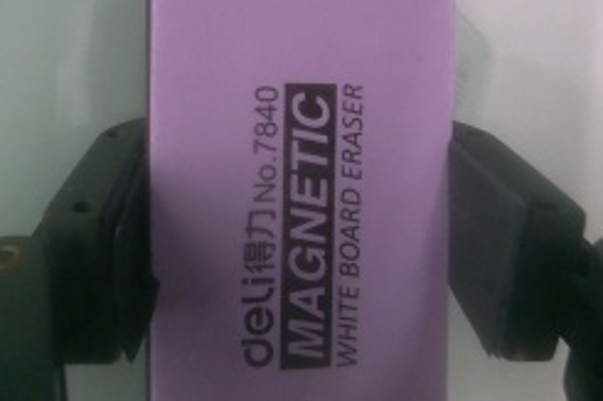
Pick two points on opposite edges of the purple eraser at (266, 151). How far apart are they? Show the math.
Actual size: about 4.4 cm
Endpoints: (151, 151), (444, 151)
Apparent size = 444 - 151 = 293 px
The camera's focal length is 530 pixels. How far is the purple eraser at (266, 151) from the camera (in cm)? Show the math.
Distance = focal length * actual size / apparent size = 530 * 4.4 / 293 = 8.0 cm
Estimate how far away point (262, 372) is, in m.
0.08
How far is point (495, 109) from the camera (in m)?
0.18
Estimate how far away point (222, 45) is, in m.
0.08
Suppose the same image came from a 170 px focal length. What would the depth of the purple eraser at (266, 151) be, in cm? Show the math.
Distance = focal length * actual size / apparent size = 170 * 4.4 / 293 = 2.6 cm
